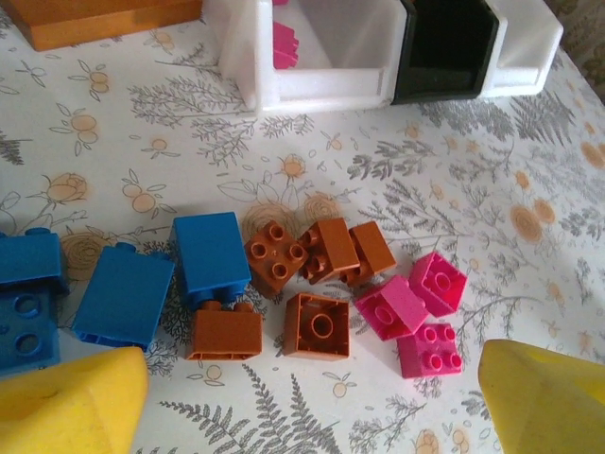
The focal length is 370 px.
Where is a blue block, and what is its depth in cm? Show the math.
Location: (118, 314)
Endpoints: (88, 286), (162, 308)
Apparent size = √((162 - 88)² + (308 - 286)²) = 77 px
Actual size ≈ 3.2 cm
Depth = focal length × actual size / apparent size = 370 × 3.2 / 77 = 15.4 cm
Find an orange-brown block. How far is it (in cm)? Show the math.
Location: (316, 326)
Endpoints: (284, 324), (348, 329)
Apparent size = √((348 - 284)² + (329 - 324)²) = 64 px
Actual size ≈ 3.6 cm
Depth = focal length × actual size / apparent size = 370 × 3.6 / 64 = 20.8 cm
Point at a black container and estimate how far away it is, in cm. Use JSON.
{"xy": [450, 33], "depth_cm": 35.7}
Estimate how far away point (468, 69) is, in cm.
34.1
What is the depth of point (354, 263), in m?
0.21
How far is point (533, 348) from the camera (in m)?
0.08
